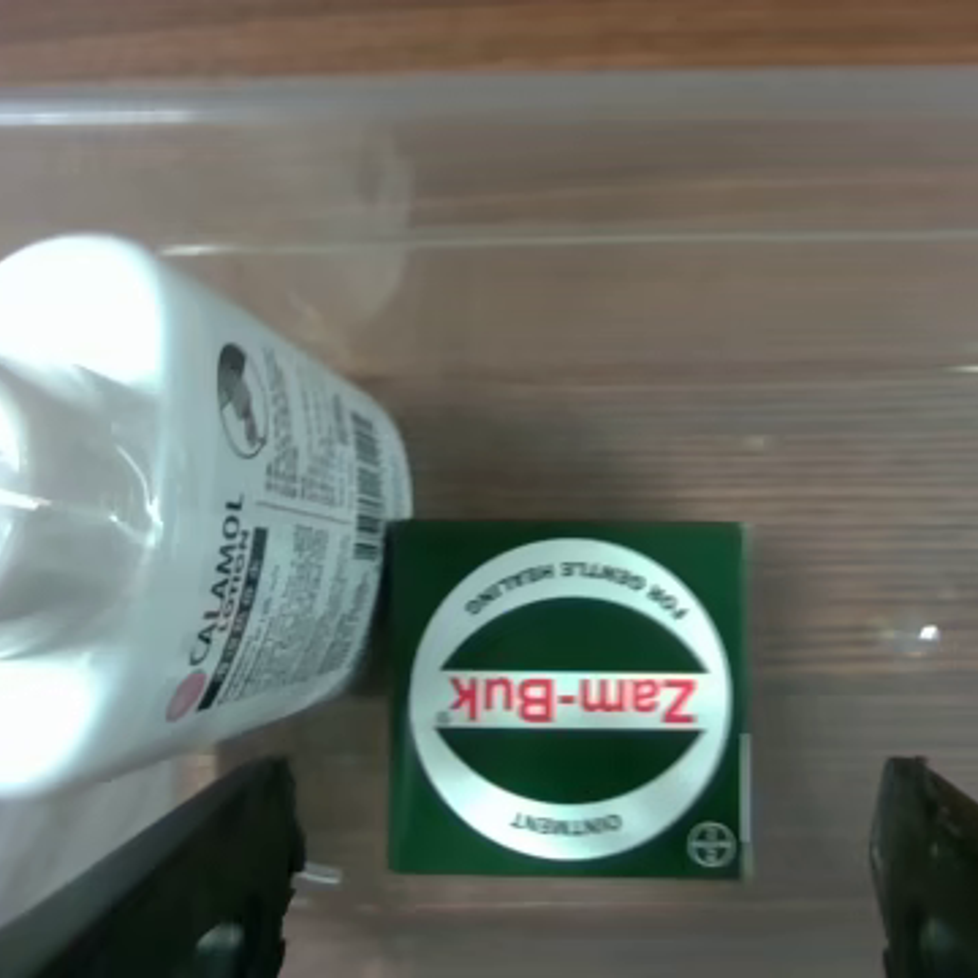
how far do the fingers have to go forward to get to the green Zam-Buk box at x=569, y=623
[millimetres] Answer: 57 millimetres
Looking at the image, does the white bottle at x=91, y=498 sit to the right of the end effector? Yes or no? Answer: no
